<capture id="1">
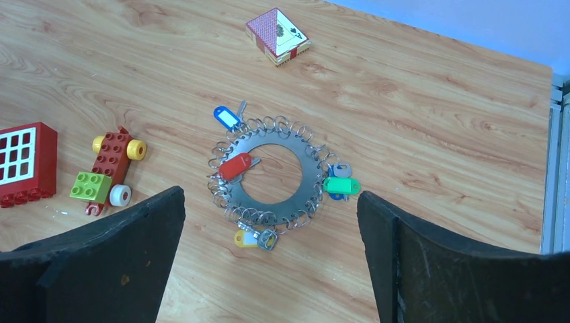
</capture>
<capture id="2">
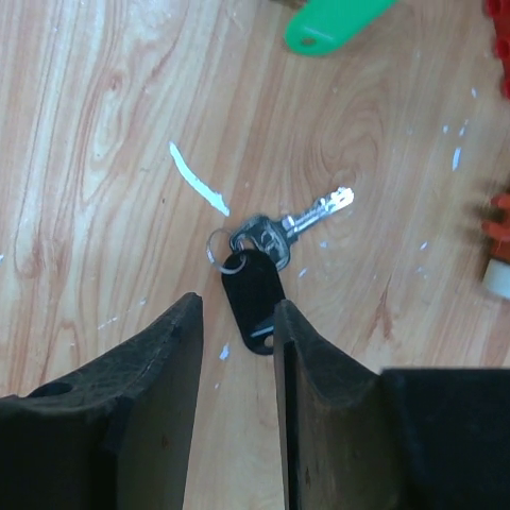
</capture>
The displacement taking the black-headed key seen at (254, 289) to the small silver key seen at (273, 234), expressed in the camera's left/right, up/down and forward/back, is 8 millimetres to the right, 22 millimetres up and 1 millimetre back.
